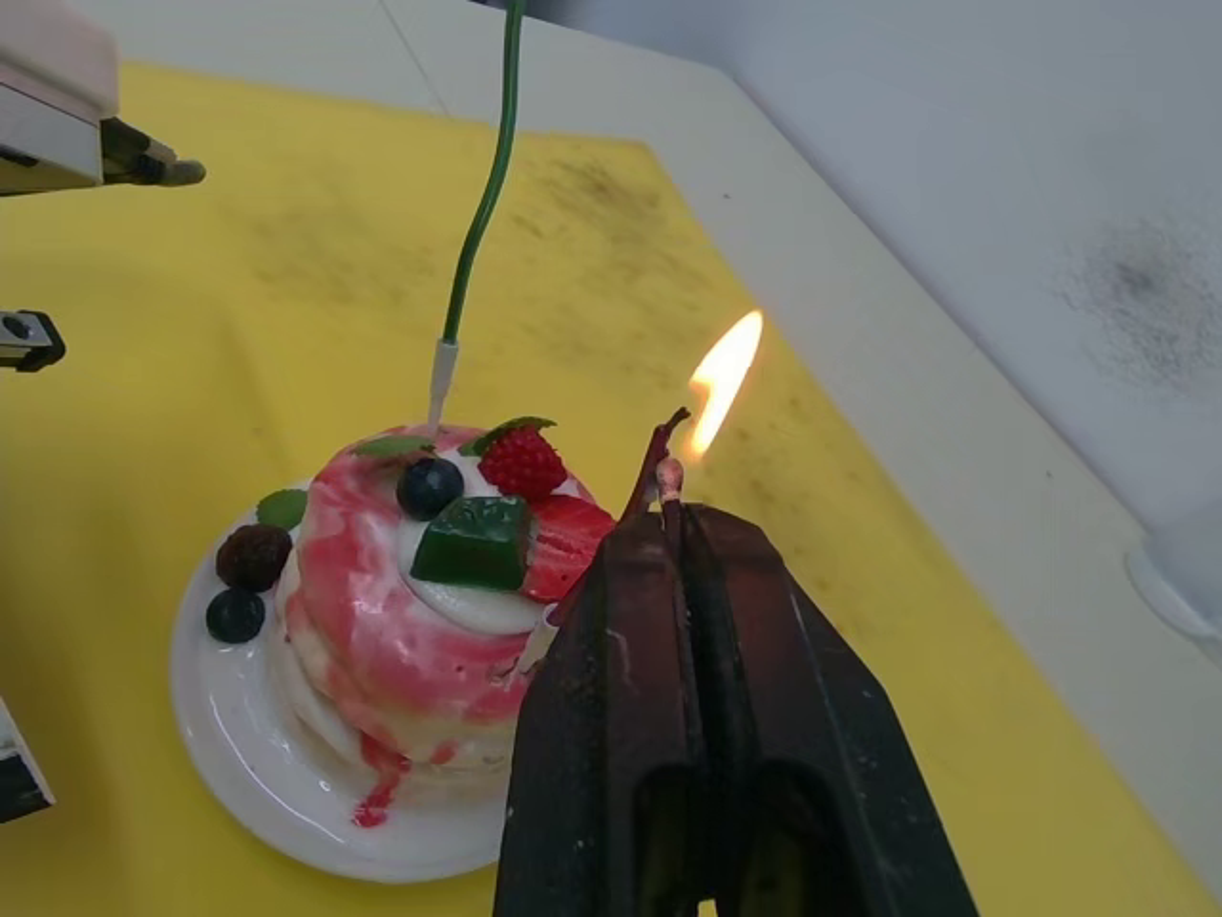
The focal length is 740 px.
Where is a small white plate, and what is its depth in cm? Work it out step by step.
Location: (277, 778)
Edges: (174, 633), (462, 872)
Apparent size = √((462 - 174)² + (872 - 633)²) = 374 px
Real size ≈ 9.6 cm
Depth = focal length × real size / apparent size = 740 × 9.6 / 374 = 19.0 cm
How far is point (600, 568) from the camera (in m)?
0.077
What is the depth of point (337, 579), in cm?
16.1
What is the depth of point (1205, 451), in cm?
53.3
